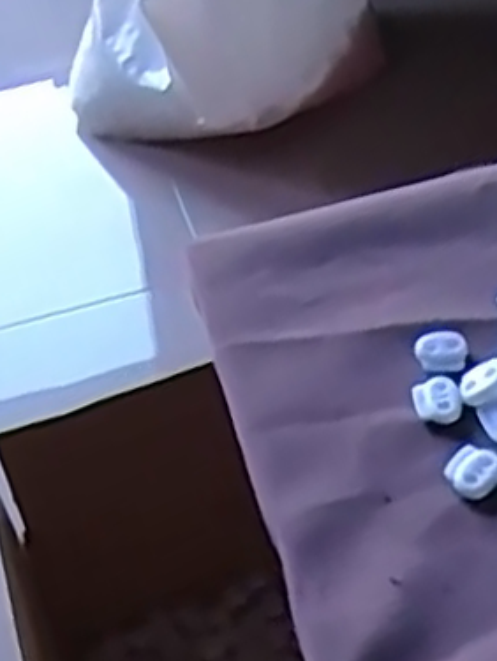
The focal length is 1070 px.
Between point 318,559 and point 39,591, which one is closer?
point 318,559

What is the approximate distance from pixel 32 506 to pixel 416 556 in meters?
0.45

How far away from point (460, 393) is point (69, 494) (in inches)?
16.47

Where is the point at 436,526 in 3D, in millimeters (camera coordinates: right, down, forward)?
(73, 75, 423)

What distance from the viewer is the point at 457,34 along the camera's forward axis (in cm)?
150.6

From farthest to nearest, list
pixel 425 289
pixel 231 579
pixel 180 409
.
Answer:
pixel 231 579, pixel 180 409, pixel 425 289

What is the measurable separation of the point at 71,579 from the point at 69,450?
125 millimetres

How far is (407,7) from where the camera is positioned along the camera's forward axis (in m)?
1.52

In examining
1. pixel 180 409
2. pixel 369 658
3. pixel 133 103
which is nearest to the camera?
pixel 369 658

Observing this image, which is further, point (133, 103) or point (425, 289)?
point (133, 103)

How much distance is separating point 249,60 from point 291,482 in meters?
0.90

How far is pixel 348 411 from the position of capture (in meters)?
0.46

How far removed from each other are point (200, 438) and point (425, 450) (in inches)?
14.38

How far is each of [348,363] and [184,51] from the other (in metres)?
0.86

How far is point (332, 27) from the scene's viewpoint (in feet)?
4.19

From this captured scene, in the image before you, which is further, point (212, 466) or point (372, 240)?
point (212, 466)

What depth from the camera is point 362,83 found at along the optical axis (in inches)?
55.58

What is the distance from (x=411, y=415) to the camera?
0.45 metres

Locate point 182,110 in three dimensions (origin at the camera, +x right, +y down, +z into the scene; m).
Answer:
(-0.084, -0.278, 1.337)

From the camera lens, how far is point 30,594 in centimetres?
83.6

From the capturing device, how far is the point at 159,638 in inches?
38.69

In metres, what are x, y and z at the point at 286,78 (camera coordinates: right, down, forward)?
(0.047, -0.311, 1.299)

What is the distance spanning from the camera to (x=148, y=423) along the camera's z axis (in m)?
0.78
